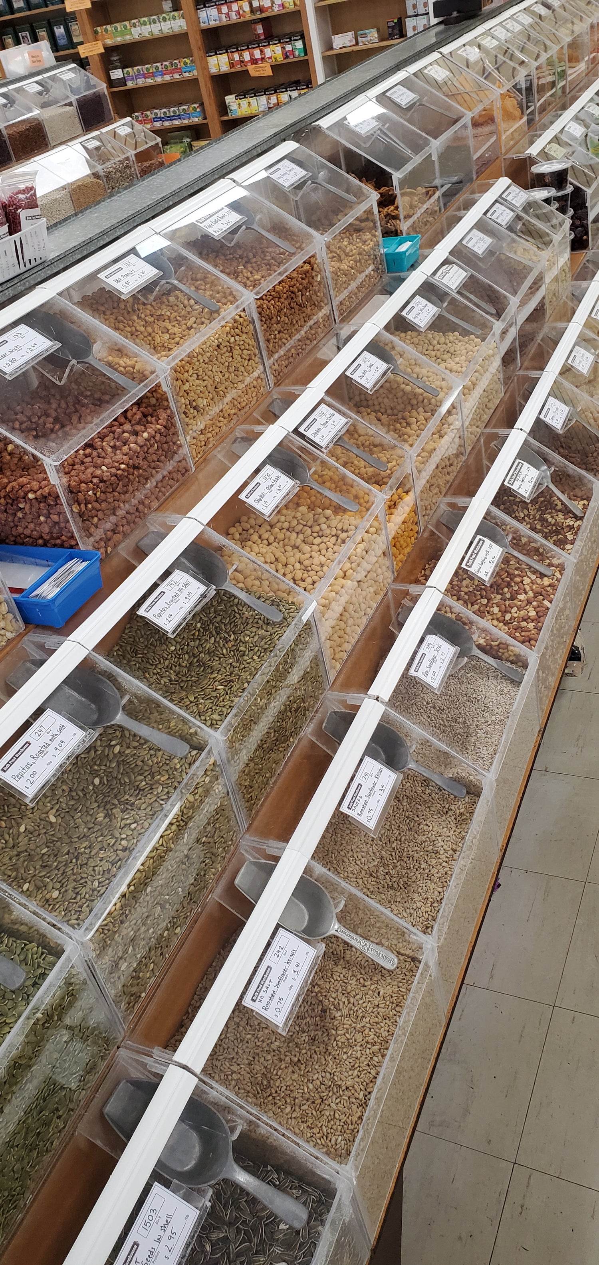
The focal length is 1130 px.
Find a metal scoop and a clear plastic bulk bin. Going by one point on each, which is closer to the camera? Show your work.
Metal scoop: pixel (197, 1149), depth ≈ 111.4 cm
Clear plastic bulk bin: pixel (324, 1041), depth ≈ 126.0 cm
Compare the depths: 111.4 < 126.0
Closer to the camera: metal scoop
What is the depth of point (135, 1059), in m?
1.147
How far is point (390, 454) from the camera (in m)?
1.676
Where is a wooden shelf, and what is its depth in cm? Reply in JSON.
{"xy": [258, 76], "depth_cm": 519.6}
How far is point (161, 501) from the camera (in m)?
1.411
